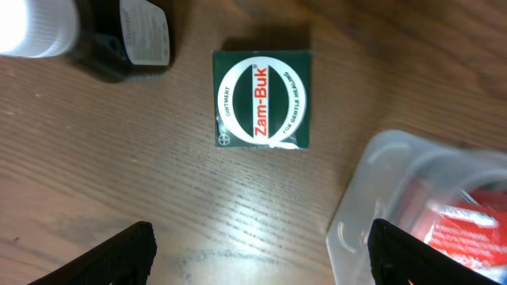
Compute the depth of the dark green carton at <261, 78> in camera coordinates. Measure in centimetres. It's about 15.8 centimetres away.
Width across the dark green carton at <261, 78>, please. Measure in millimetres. Close to 59 millimetres.
